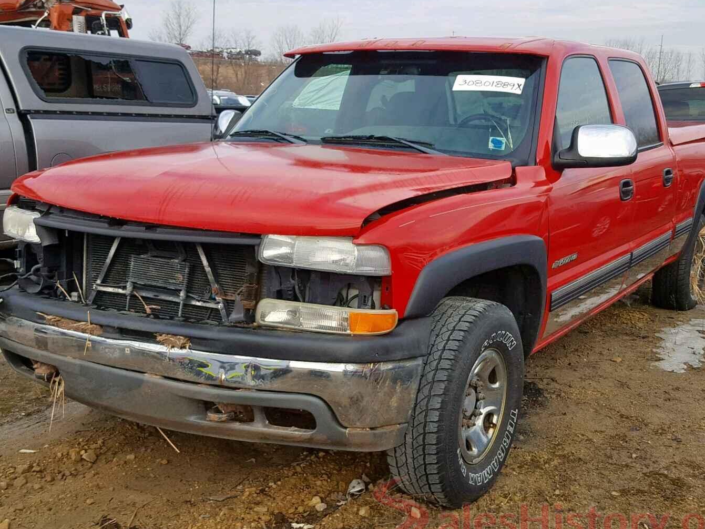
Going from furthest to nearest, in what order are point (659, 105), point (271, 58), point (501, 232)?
point (271, 58) > point (659, 105) > point (501, 232)

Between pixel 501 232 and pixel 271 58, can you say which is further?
pixel 271 58

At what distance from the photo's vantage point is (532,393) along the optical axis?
4056mm

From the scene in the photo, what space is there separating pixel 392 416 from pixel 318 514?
590 millimetres

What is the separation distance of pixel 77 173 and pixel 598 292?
2.64 m

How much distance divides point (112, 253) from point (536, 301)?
5.79 ft

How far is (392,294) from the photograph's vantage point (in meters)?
2.41

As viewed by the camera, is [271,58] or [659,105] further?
[271,58]

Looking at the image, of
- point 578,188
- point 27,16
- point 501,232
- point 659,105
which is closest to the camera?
point 501,232

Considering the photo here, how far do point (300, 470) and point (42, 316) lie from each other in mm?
1175

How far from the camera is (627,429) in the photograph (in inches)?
143

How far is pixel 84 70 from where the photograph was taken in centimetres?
603

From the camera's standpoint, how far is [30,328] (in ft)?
8.91

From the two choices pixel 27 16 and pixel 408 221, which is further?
pixel 27 16

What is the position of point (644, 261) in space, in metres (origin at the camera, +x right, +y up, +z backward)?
(1.74, 0.02, -4.54)

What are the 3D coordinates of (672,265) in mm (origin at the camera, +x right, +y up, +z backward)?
(2333, -9, -5554)

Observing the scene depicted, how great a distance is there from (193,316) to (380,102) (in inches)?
61.2

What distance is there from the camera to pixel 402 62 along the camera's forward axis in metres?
3.67

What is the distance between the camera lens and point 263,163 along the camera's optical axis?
2866 mm

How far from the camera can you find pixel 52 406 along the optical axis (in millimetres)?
3747

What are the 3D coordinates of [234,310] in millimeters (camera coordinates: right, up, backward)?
(-380, -148, -2458)

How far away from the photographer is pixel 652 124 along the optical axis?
15.3 feet

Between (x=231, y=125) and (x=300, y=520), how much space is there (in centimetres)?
222
